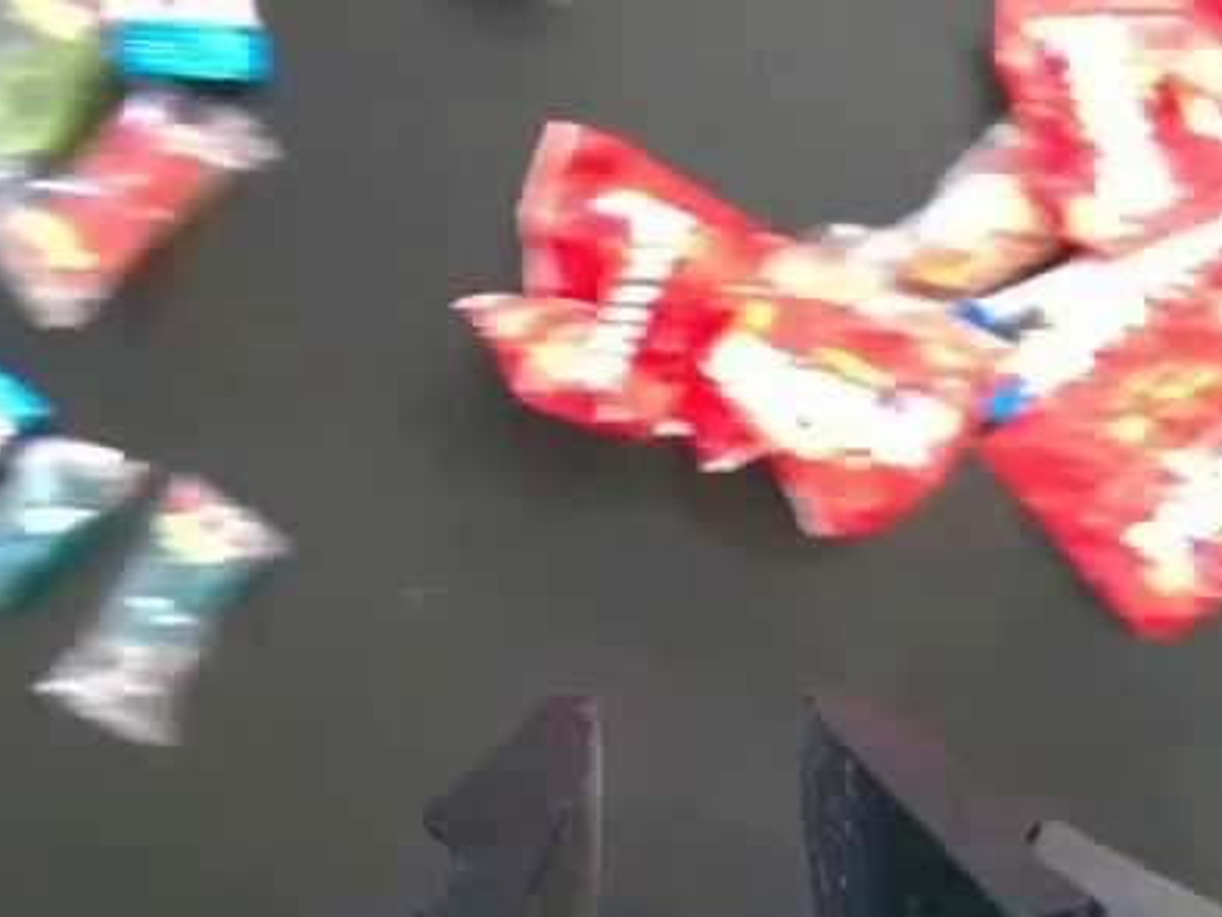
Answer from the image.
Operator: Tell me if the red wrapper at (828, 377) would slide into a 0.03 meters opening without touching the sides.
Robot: No
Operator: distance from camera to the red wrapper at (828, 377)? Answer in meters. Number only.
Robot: 0.269
